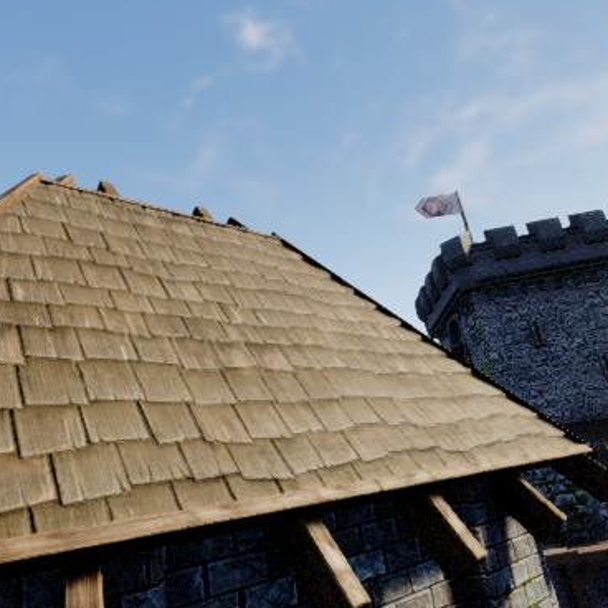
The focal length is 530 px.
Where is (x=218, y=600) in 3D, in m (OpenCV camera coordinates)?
(-0.49, 1.70, 2.92)

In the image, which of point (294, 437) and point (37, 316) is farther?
point (294, 437)

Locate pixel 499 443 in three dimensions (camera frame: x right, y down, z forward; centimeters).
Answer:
(180, 131, 491)

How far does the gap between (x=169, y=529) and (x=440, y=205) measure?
34.0 metres

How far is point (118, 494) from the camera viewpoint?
2410 mm

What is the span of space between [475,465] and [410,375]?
121 cm

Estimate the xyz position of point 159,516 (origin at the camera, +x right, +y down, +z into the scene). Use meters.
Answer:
(-0.67, 0.98, 2.36)

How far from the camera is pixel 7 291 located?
3.26 metres

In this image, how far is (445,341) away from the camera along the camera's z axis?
1508 inches

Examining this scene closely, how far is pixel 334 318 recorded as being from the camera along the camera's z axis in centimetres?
552

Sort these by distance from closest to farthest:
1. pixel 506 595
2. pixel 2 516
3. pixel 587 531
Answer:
pixel 2 516 < pixel 506 595 < pixel 587 531

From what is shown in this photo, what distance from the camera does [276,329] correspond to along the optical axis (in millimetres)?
4663

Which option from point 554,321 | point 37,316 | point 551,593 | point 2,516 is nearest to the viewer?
point 2,516

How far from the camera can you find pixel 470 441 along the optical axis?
4563 mm

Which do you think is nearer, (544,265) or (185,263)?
(185,263)

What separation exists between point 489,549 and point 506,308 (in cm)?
2808

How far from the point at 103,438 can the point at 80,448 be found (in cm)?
13

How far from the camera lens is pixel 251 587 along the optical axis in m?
3.09

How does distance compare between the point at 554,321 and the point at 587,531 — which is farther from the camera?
the point at 554,321

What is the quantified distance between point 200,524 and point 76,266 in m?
2.33

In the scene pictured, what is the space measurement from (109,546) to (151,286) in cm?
237

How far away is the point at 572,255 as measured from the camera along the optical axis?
31.0m

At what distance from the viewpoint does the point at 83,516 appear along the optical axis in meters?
2.22
